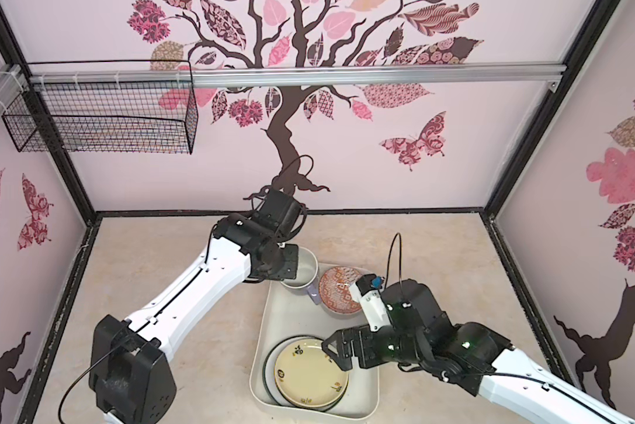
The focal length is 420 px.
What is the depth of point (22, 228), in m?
0.957
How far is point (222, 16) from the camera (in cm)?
85.5
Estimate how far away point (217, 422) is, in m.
0.873
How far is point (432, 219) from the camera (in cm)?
120.5
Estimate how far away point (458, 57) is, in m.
0.944
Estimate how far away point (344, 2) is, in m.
0.840
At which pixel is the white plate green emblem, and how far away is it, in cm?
(270, 359), 91.7 cm
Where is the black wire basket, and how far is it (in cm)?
(44, 118), 98.3 cm
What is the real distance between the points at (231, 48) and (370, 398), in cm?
79.6
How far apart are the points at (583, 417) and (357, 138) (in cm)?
80.7
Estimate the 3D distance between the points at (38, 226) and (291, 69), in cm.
70.1
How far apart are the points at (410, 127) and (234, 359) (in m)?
0.722
